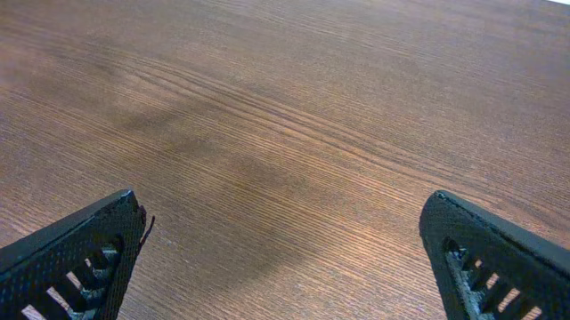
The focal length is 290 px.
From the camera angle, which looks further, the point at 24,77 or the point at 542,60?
the point at 542,60

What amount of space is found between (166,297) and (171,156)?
0.12 meters

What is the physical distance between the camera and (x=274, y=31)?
396 millimetres

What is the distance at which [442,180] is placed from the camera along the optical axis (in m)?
0.27

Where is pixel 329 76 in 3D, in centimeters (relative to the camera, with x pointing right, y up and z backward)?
(5.7, 9.9, -34.6)

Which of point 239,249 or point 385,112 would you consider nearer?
point 239,249

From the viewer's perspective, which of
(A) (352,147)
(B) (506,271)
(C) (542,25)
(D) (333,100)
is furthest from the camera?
(C) (542,25)

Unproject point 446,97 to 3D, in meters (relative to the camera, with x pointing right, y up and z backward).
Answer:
(0.191, 0.071, -0.333)

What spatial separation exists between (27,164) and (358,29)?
414 millimetres

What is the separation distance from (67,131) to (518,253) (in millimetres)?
346

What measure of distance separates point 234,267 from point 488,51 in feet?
1.40

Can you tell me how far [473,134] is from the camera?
30.0cm

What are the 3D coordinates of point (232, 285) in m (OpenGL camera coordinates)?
(-0.035, -0.091, -0.207)

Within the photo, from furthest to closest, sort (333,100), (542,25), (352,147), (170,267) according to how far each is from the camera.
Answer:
(542,25) → (333,100) → (352,147) → (170,267)

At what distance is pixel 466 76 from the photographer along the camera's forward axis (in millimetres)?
357

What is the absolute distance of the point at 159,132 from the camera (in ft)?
0.94

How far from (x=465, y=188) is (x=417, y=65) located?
7.04 inches

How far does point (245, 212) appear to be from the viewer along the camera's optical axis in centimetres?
24.0

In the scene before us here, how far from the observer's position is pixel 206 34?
0.39m

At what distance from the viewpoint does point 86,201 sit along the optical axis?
0.24 meters

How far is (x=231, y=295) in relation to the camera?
0.666 ft

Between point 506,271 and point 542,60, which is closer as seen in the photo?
point 506,271

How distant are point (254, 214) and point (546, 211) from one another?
0.26 meters
